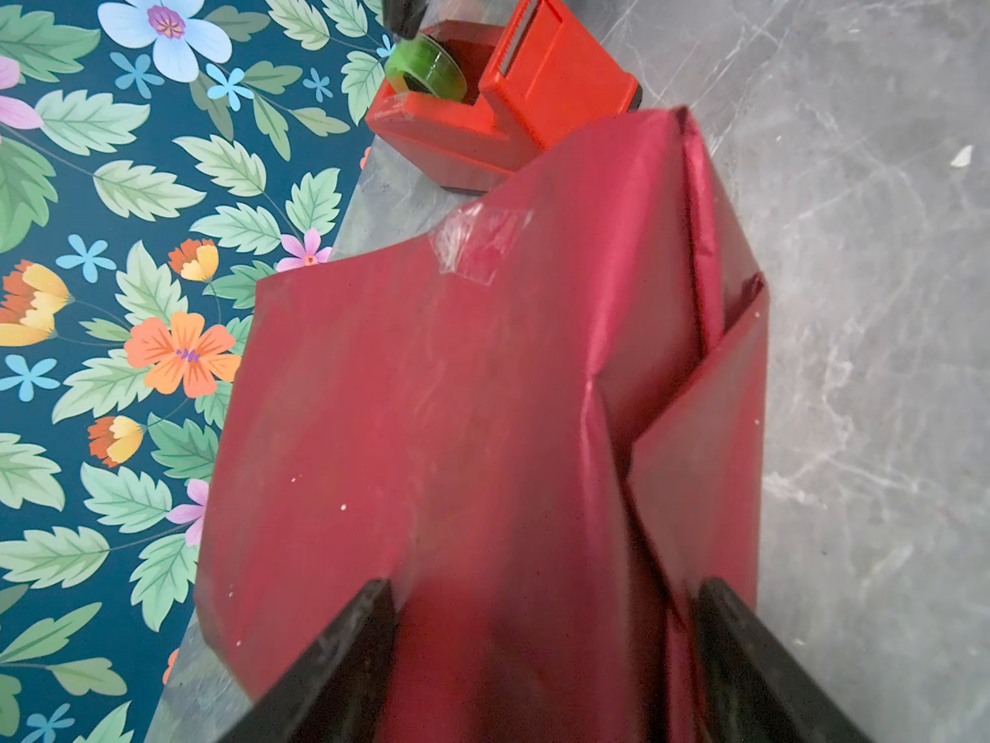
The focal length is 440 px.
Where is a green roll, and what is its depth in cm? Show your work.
Location: (423, 70)
Endpoints: (387, 59), (460, 71)
Size in pixels = sqrt((460 - 387)**2 + (71 - 59)**2) = 74 px
Real size ~ 3.9 cm
Distance = focal length * real size / size in pixels = 440 * 3.9 / 74 = 23.2 cm
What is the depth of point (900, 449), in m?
0.107
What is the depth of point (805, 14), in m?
0.165
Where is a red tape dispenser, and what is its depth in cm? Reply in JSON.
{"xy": [545, 82], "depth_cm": 17.7}
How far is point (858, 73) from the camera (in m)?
0.145
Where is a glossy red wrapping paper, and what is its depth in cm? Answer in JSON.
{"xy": [493, 436], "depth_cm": 8.5}
